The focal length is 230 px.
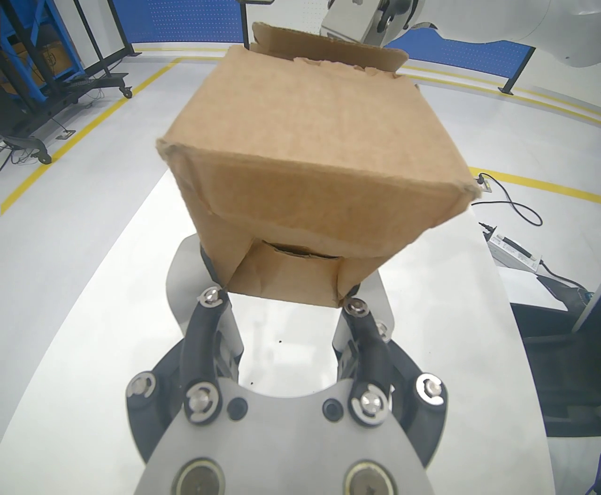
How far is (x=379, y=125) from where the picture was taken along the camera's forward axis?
66mm

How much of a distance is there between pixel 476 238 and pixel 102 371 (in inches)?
22.67

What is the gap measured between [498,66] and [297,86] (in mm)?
3628

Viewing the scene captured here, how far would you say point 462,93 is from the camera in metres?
2.16

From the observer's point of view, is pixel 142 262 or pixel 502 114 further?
pixel 502 114

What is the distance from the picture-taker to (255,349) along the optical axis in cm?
25.8

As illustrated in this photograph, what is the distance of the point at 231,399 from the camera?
0.06 metres

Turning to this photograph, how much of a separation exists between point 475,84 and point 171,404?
3.70 meters

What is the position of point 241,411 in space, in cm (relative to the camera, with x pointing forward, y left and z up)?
(6.3, 1.3, -4.6)

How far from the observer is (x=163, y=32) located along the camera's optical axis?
236.4cm

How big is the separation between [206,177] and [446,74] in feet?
11.70

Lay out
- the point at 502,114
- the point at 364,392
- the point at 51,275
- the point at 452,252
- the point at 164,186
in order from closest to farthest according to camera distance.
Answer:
the point at 364,392, the point at 452,252, the point at 164,186, the point at 51,275, the point at 502,114

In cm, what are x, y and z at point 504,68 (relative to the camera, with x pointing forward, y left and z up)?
(212.9, -233.3, 197.4)

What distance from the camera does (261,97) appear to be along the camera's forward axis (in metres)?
0.07

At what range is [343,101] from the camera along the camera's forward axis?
0.07m

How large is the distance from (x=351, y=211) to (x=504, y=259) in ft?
4.63

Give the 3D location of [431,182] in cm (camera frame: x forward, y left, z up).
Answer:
(5.4, -3.6, 1.7)

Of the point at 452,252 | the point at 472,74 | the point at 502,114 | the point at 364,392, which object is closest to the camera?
the point at 364,392

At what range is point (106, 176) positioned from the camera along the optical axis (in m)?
1.30

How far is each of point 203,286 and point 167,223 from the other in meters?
0.31

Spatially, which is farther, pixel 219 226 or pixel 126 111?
pixel 126 111

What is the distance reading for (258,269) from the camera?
0.339ft
